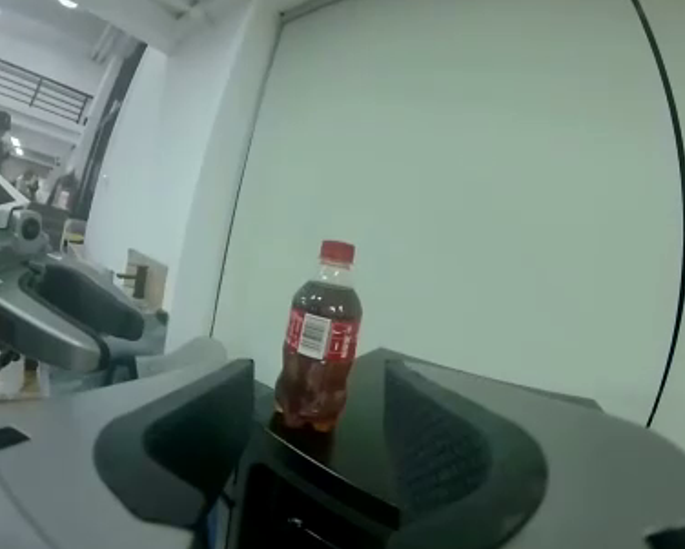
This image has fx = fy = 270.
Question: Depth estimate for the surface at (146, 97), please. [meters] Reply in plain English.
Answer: The surface at (146, 97) appears at a camera distance of 1.740 m.

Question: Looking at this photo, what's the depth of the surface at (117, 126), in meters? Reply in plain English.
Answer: In camera coordinates, the surface at (117, 126) has a depth of 2.164 m.

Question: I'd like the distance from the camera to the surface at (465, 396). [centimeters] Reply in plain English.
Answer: The z-distance from the camera to the surface at (465, 396) is 7.3 cm.

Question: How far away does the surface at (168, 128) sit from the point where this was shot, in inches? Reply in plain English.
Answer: Seen from the camera, the surface at (168, 128) lies at a depth of 53.7 in.

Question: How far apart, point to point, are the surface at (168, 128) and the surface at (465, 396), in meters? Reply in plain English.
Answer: distance from the surface at (168, 128) to the surface at (465, 396) is roughly 1.945 m

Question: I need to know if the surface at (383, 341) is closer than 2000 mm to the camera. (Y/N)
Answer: Y

